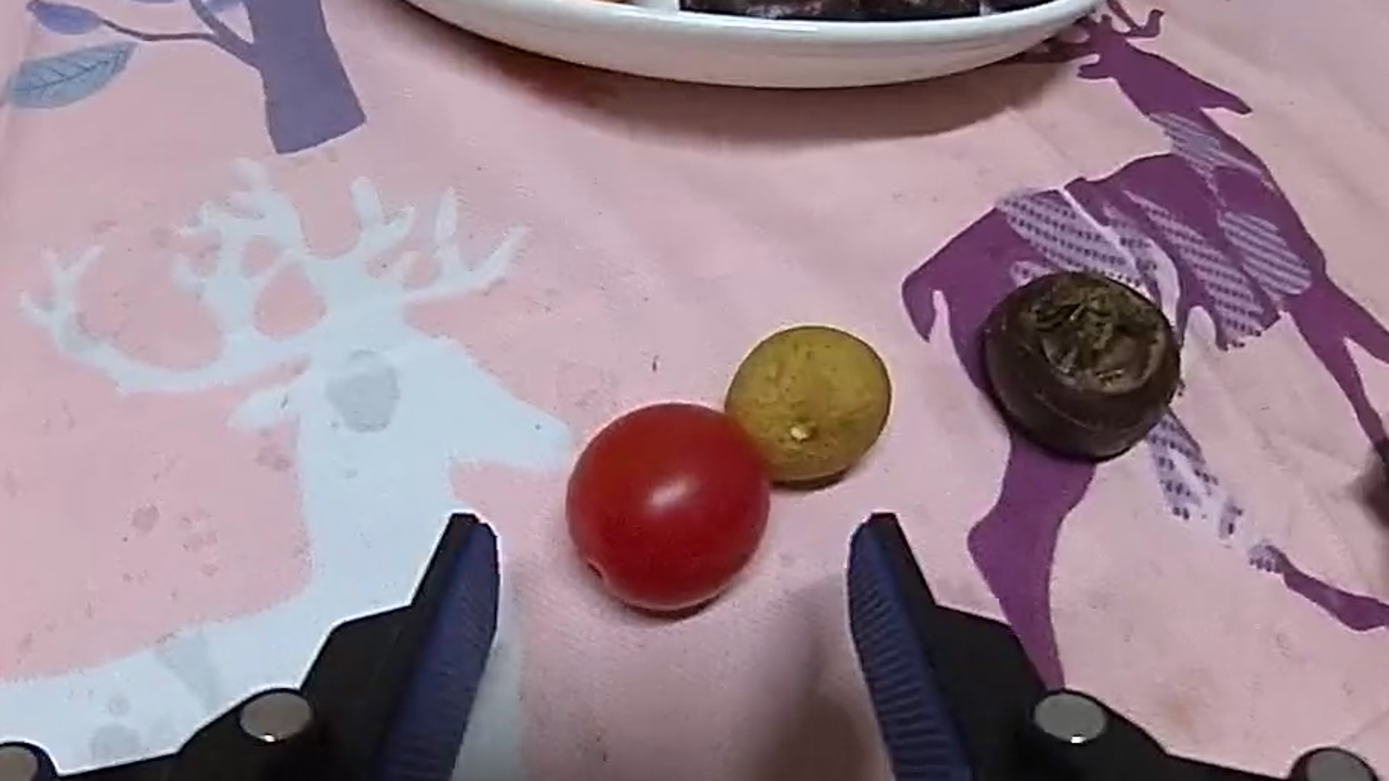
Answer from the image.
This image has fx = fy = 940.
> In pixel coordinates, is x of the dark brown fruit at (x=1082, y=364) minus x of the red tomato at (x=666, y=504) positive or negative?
Positive.
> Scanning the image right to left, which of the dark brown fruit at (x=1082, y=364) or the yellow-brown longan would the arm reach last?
The yellow-brown longan.
